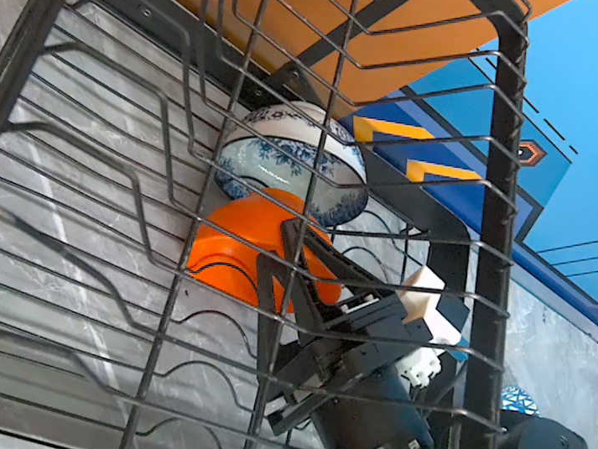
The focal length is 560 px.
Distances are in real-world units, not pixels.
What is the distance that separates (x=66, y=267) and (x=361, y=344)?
0.686ft

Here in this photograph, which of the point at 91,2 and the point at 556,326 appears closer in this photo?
the point at 91,2

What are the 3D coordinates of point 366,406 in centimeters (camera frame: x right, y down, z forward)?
(3.6, 8.9, 29.6)

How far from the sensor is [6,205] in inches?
14.37

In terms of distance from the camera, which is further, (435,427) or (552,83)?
(552,83)

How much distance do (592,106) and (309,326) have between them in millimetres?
327

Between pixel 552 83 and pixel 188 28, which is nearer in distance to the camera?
pixel 188 28

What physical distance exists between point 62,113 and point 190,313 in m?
0.161

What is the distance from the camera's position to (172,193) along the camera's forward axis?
0.426 meters

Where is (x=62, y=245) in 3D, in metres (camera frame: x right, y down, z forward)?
(-0.156, 0.013, 0.377)

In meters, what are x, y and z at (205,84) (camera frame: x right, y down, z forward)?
(-0.077, -0.109, 0.469)

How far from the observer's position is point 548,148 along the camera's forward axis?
0.535 metres

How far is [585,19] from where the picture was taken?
0.401 m

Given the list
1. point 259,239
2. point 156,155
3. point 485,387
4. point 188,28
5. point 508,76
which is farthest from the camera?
point 156,155

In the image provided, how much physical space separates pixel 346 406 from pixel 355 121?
336mm

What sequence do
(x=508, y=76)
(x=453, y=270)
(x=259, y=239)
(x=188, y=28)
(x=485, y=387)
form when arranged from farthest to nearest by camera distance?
(x=453, y=270), (x=188, y=28), (x=259, y=239), (x=508, y=76), (x=485, y=387)

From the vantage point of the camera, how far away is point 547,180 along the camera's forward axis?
1.892ft

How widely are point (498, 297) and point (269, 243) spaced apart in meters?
0.171

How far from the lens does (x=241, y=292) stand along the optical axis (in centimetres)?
43.1

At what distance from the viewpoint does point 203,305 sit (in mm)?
436

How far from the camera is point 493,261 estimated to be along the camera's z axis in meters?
0.257

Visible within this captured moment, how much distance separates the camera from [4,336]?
0.348m

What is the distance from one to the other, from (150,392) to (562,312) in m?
0.585
